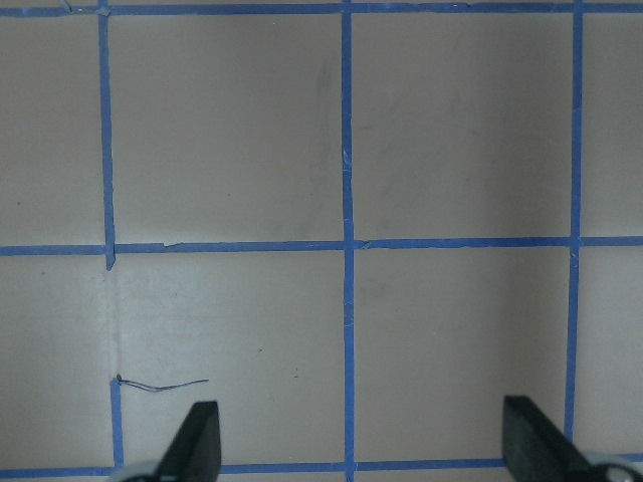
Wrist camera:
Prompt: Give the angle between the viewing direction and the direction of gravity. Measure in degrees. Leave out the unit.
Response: 4

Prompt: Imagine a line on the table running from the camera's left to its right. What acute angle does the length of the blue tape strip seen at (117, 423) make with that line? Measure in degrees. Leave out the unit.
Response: 89

